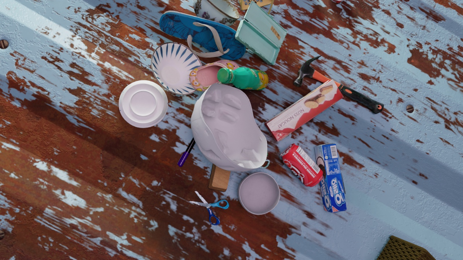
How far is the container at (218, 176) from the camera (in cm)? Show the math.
Opposite edges: (221, 168), (216, 190)
Real size across the line of sight ≈ 7.2 cm
Size in the image = √((221 - 216)² + (190 - 168)²) = 23 px
Focal length ≈ 330 px
Distance from the camera = focal length · real size / size in the image = 330 · 7.2 / 23 = 103.3 cm
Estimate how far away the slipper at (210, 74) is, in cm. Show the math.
Opposite edges: (192, 86), (234, 61)
Real size across the line of sight ≈ 15.5 cm
Size in the image = √((234 - 192)² + (86 - 61)²) = 49 px
Distance from the camera = focal length · real size / size in the image = 330 · 15.5 / 49 = 104.4 cm
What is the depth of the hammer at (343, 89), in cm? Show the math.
Opposite edges: (298, 74), (383, 104)
Real size across the line of sight ≈ 31.9 cm
Size in the image = √((383 - 298)² + (104 - 74)²) = 90 px
Distance from the camera = focal length · real size / size in the image = 330 · 31.9 / 90 = 117.0 cm
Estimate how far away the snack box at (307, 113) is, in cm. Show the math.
Opposite edges: (270, 133), (337, 87)
Real size across the line of sight ≈ 27.2 cm
Size in the image = √((337 - 270)² + (133 - 87)²) = 81 px
Distance from the camera = focal length · real size / size in the image = 330 · 27.2 / 81 = 110.8 cm
